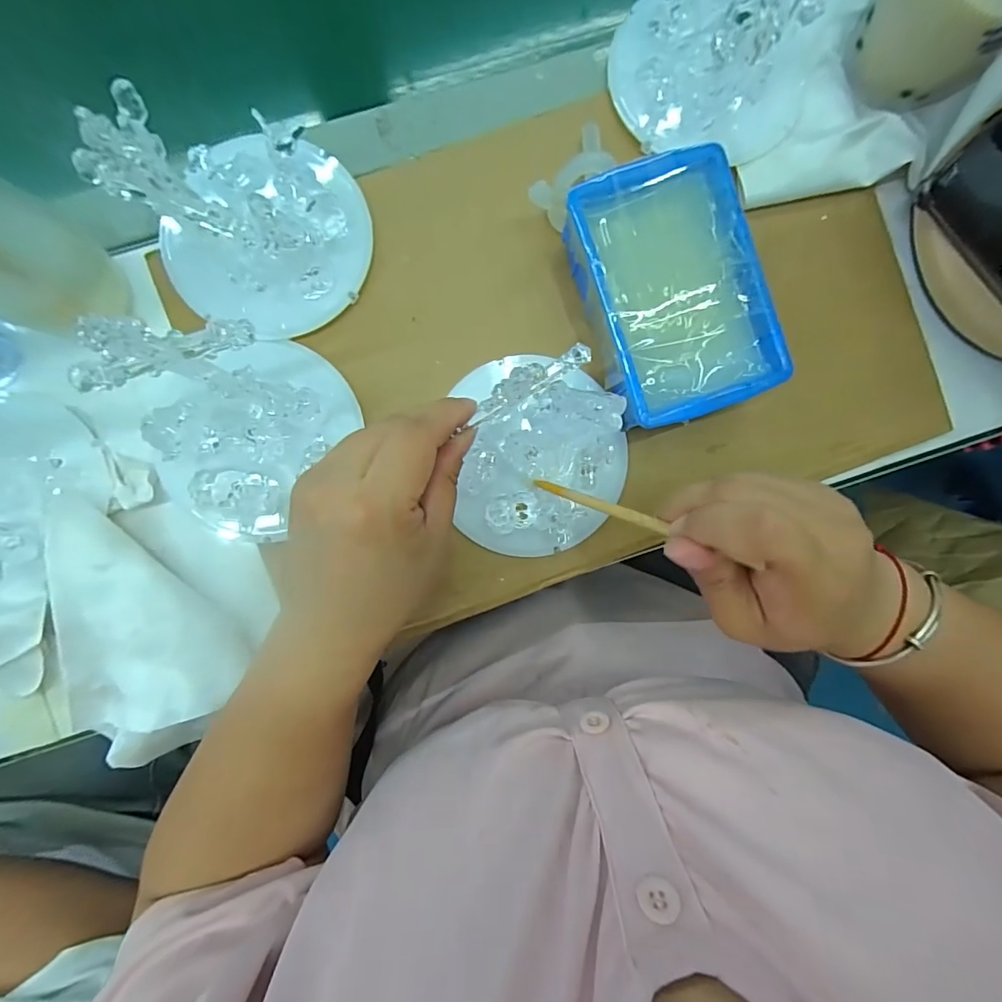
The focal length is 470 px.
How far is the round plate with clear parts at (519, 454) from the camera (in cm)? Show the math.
Endpoints: (538, 355), (538, 557)
Physical span ≈ 13.3 cm
Span in pixels = 557 - 355 = 202 px
Depth = focal length * physical span / span in pixels = 470 * 13.3 / 202 = 30.9 cm
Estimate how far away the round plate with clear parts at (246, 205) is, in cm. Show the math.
Endpoints: (117, 78), (323, 327)
Physical span ≈ 18.1 cm
Span in pixels = sqrt((323 - 117)^2 + (327 - 78)^2) = 323 px
Depth = focal length * physical span / span in pixels = 470 * 18.1 / 323 = 26.3 cm
